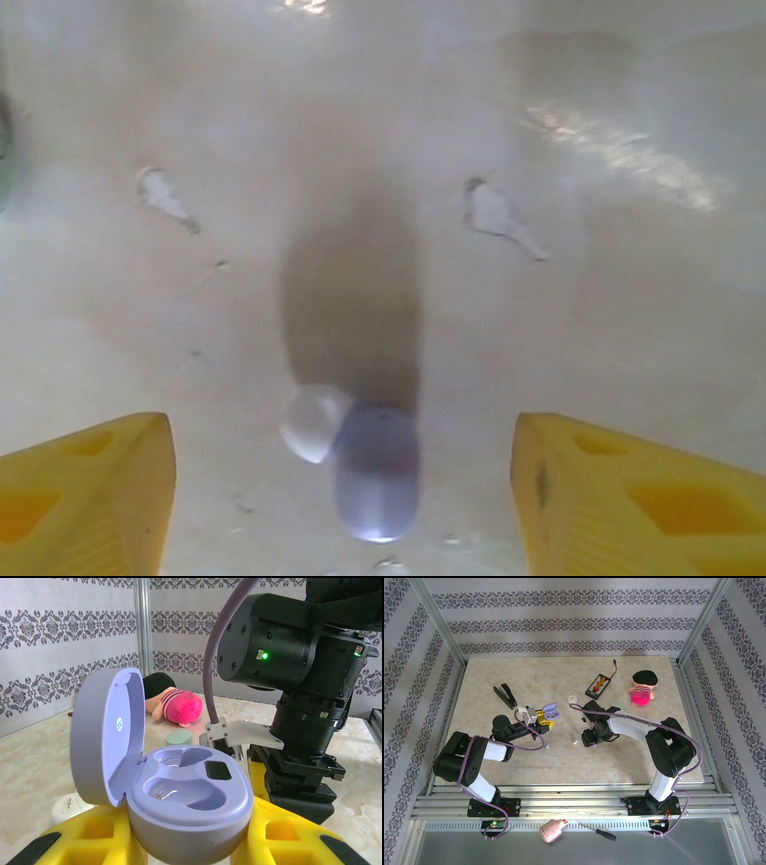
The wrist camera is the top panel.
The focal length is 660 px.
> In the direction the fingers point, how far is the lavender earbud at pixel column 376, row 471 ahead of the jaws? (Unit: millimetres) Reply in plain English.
Along the tool axis, the lavender earbud at pixel column 376, row 471 sits beyond the tool tip by 5 mm.
